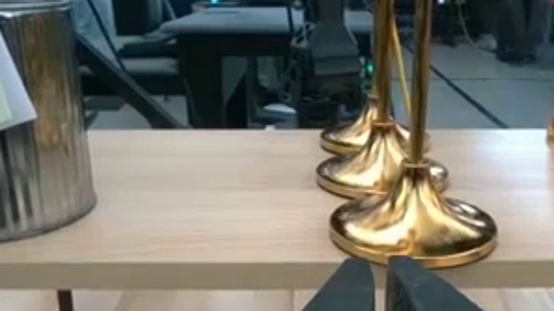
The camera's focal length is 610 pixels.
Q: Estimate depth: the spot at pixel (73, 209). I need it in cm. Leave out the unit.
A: 26.7
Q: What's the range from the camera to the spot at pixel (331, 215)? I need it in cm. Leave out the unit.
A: 25.6
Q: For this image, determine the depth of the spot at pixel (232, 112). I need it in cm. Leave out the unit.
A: 123.9
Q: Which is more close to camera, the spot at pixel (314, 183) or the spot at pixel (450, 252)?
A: spot at pixel (450, 252)
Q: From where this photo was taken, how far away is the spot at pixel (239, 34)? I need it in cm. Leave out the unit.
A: 115.3
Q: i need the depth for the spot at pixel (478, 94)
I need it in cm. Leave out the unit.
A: 475.1
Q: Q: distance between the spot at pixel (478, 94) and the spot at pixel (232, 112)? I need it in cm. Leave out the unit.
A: 392.3
